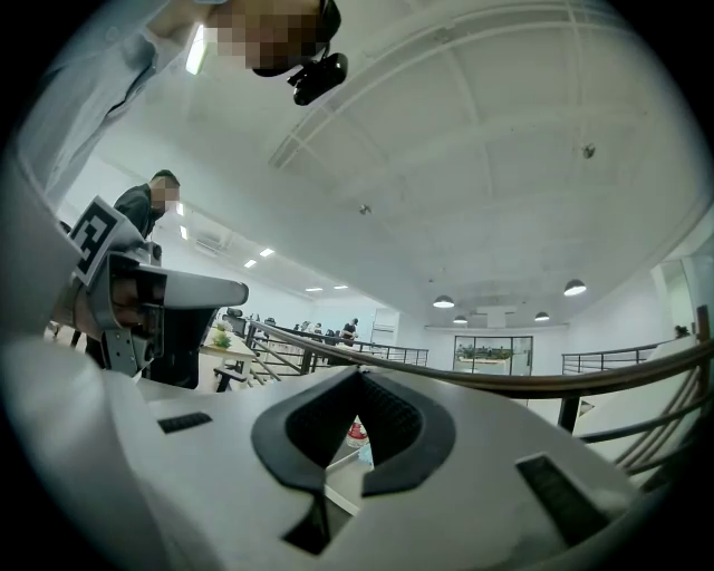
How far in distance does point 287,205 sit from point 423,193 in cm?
240.4

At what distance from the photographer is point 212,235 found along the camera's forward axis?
16.787ft

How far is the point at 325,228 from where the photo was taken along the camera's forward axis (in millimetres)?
3144

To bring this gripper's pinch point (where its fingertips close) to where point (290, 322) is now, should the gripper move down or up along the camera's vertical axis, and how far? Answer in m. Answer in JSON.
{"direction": "down", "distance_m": 1.493}

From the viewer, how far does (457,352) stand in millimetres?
5923

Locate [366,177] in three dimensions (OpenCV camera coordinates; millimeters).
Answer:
(156, -1807, 2636)

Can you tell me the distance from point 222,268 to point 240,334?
14.765 feet

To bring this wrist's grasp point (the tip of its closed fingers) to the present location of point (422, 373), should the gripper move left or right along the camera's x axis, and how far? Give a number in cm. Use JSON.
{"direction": "right", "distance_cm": 27.6}

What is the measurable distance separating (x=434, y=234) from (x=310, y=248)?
2756 mm

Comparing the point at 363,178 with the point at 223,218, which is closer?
the point at 223,218

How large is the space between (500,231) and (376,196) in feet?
9.12

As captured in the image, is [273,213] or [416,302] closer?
[273,213]

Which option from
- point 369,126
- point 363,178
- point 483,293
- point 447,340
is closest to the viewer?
point 369,126

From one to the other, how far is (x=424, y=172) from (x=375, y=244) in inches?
82.14

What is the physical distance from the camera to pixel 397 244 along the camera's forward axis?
14.108ft

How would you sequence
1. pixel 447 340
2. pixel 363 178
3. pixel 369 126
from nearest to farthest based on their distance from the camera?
pixel 369 126, pixel 363 178, pixel 447 340

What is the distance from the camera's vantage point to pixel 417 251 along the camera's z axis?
4.36 meters

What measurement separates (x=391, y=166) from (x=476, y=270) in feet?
12.71

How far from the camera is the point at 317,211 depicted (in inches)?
118.36

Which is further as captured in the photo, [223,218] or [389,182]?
[389,182]

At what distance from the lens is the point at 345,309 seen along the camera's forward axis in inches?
242.42

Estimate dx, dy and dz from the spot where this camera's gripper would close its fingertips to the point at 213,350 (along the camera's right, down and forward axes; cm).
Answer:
(-114.3, 49.1, 95.4)

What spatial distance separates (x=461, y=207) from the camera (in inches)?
110.13

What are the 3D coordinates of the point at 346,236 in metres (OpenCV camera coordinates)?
(-0.233, -0.975, 3.512)

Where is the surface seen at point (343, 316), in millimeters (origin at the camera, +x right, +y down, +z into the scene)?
(-524, 1216, 6089)

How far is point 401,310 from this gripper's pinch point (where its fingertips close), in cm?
530.1

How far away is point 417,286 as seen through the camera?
5.79 m
